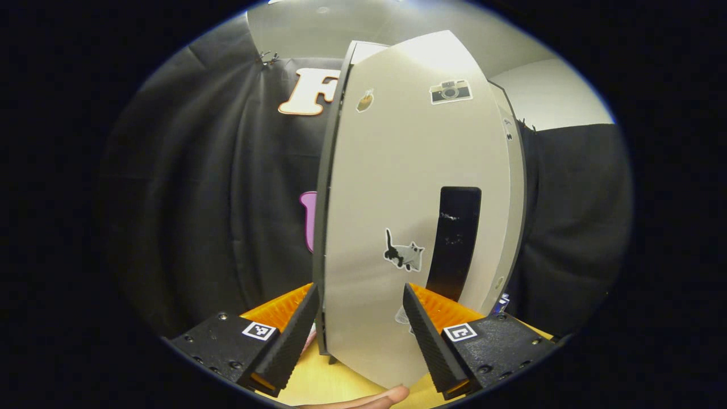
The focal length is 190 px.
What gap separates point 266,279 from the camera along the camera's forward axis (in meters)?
0.618

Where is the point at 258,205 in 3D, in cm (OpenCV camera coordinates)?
(-38.0, -1.3, 58.7)

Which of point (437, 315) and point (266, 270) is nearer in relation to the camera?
point (437, 315)

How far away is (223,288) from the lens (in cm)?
43.0

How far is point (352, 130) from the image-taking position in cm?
25.5

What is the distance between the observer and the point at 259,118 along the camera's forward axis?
0.544m

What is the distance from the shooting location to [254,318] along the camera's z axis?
2.91 inches

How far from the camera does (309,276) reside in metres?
0.656

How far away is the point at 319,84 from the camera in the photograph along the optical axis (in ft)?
1.858

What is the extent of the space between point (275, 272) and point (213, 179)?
0.461 meters

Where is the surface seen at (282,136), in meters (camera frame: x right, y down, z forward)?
(-0.295, -0.303, 0.574)

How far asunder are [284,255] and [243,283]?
0.222 m

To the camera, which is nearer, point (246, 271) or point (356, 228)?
point (356, 228)

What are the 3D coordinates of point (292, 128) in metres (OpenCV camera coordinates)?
(-0.258, -0.335, 0.577)

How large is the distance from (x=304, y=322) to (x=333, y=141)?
0.278 meters

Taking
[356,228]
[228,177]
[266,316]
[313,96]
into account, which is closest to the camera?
[266,316]

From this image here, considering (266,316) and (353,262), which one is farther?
(353,262)

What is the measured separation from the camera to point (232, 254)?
0.509 metres

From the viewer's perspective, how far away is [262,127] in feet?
1.812

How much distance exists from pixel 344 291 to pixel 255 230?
49.8 cm

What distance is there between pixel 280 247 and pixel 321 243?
0.427 metres

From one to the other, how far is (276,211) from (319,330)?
47.2 cm

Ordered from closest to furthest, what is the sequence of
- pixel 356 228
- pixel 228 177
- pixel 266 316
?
pixel 266 316 < pixel 356 228 < pixel 228 177
